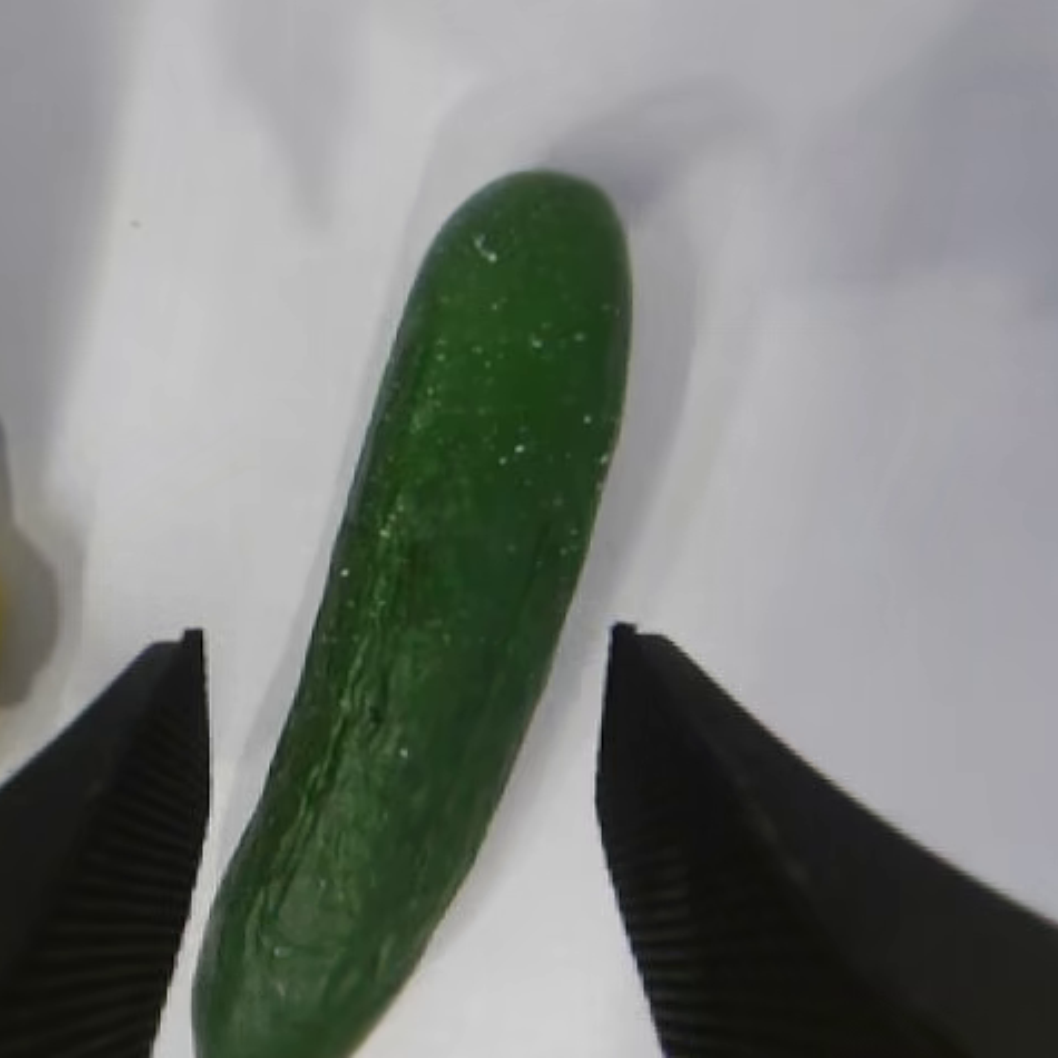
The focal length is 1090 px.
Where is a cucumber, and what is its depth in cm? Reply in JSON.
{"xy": [459, 551], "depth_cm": 16.6}
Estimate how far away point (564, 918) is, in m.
0.214
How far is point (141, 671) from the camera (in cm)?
10.7
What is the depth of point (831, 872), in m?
0.075
